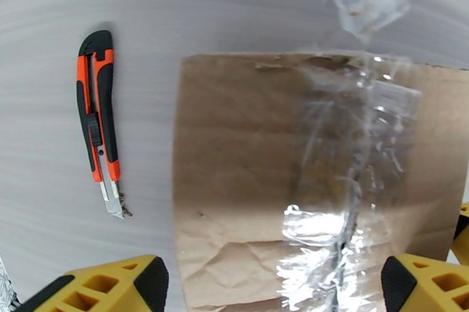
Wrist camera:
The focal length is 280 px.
how far the loose scrap at x=364, y=6 from gripper fingers
The loose scrap at x=364, y=6 sits 27.1 centimetres from the gripper's fingertips.
What's the sideways correction so the jaws line up with the knife at x=98, y=121?
The lateral move that lines the hand up with the knife at x=98, y=121 is 16.2 centimetres to the left.
How far across, left or right, is the box at x=242, y=166 from the jaws?
The lateral offset of the box at x=242, y=166 from the gripper fingertips is 1.2 centimetres to the left.
What is the depth value of the knife at x=98, y=121?
From where the picture was taken, the knife at x=98, y=121 is about 22.2 centimetres away.
From the tips of the fingers, how far forward along the approach axis is the box at x=242, y=166?
Along the tool axis, the box at x=242, y=166 sits beyond the tool tip by 2.9 centimetres.
From the wrist camera's point of view, how high or low is the box at x=242, y=166 relative to the gripper's aim?
The gripper's vertical error to the box at x=242, y=166, expressed in its own frame, is 2.9 centimetres up.
